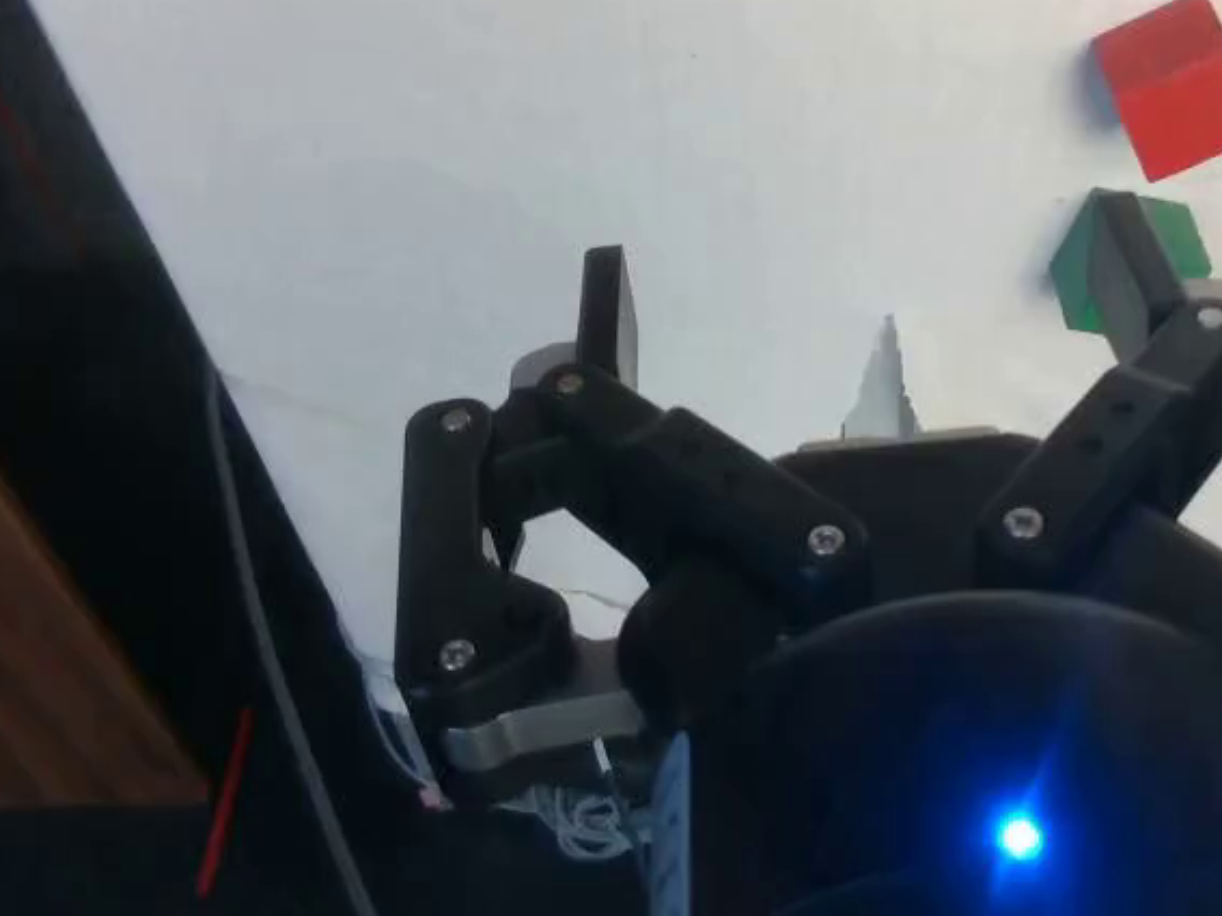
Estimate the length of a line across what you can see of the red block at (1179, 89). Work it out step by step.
True size: about 6.6 cm
Opposite edges: (1147, 13), (1209, 158)
Apparent size = sqrt((1209 - 1147)^2 + (158 - 13)^2) = 158 px
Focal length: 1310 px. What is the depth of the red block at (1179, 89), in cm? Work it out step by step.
Distance = focal length * true size / apparent size = 1310 * 6.6 / 158 = 54.7 cm
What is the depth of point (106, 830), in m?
1.217
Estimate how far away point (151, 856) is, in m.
1.230
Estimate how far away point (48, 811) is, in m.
1.210
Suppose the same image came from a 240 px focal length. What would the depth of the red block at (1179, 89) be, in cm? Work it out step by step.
Distance = focal length * true size / apparent size = 240 * 6.6 / 158 = 10.0 cm
